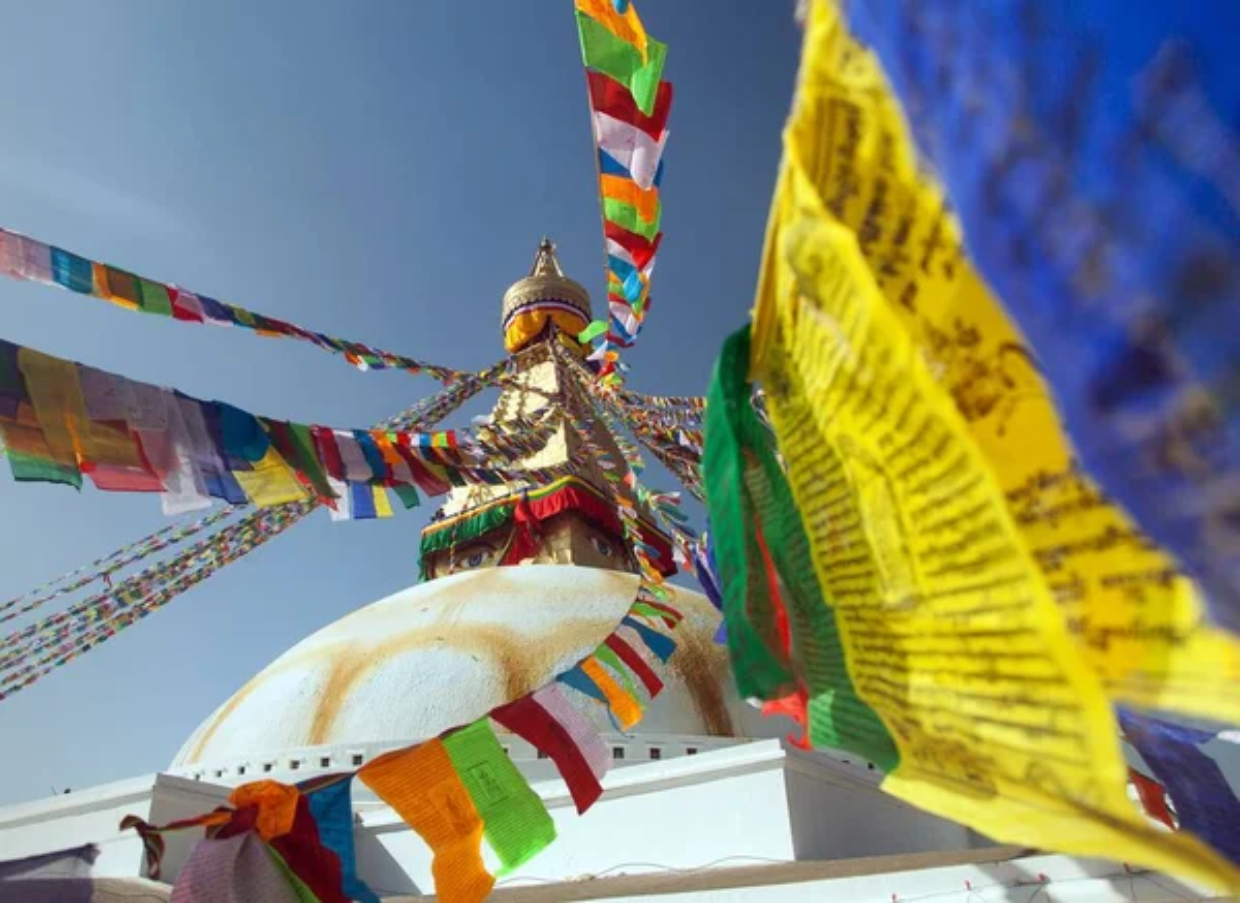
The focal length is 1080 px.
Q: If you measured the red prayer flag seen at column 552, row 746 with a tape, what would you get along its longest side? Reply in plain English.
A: The length of the red prayer flag seen at column 552, row 746 is about 30 centimetres.
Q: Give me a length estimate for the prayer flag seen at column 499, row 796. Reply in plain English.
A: The estimate for the length of the prayer flag seen at column 499, row 796 is 32 centimetres.
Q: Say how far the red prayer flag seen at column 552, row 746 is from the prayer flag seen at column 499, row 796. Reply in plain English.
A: The vector from the red prayer flag seen at column 552, row 746 to the prayer flag seen at column 499, row 796 has a length of 21 centimetres.
